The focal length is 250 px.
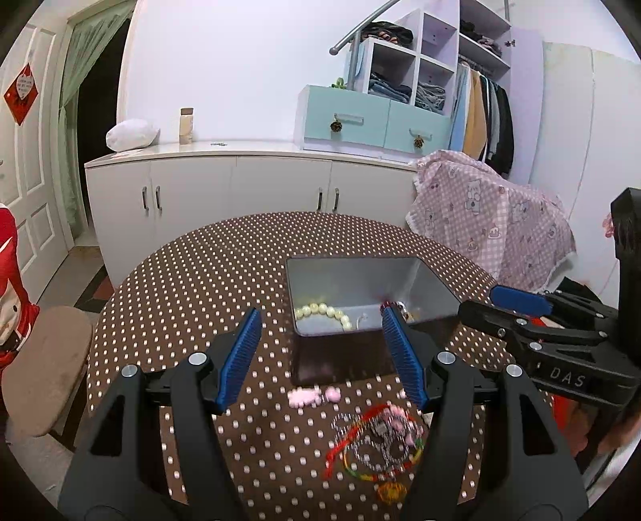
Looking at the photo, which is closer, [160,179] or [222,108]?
[160,179]

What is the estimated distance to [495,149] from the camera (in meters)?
1.04

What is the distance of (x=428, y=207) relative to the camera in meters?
1.05

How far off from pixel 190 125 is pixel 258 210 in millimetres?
634

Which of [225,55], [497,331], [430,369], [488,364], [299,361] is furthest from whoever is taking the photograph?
[225,55]

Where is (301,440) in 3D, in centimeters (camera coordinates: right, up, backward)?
(-1.5, -13.3, -13.3)

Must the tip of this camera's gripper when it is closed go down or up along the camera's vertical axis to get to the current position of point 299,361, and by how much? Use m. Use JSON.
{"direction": "down", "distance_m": 0.042}

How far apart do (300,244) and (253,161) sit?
63.9cm

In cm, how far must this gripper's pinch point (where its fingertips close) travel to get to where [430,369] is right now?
7.1

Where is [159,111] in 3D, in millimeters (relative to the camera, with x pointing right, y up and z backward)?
(-935, 782, -1035)

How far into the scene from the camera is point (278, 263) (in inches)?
12.97

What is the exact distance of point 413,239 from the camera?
1.496 feet

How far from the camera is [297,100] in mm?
1170

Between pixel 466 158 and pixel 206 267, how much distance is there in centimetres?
118.2

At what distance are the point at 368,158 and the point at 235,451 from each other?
1.05 meters

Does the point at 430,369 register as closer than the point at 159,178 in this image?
Yes

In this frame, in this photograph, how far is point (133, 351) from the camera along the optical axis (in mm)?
162

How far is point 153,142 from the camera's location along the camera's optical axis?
3.631 feet

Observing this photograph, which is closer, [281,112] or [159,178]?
[159,178]

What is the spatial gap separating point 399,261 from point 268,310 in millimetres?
145

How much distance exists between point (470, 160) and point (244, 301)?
1189 mm

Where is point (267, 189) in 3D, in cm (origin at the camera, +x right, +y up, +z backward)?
(-21.6, 23.1, -94.8)

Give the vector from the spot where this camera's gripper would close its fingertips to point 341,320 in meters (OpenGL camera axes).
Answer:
(0.020, -0.037, -0.109)

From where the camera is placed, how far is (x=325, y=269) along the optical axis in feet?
0.77

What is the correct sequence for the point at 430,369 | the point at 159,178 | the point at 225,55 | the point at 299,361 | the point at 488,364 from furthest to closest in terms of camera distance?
the point at 225,55 > the point at 159,178 > the point at 488,364 > the point at 299,361 > the point at 430,369

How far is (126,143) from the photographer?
0.89 meters

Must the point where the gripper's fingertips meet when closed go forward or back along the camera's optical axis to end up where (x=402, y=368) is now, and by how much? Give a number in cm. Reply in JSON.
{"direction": "back", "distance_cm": 4.9}
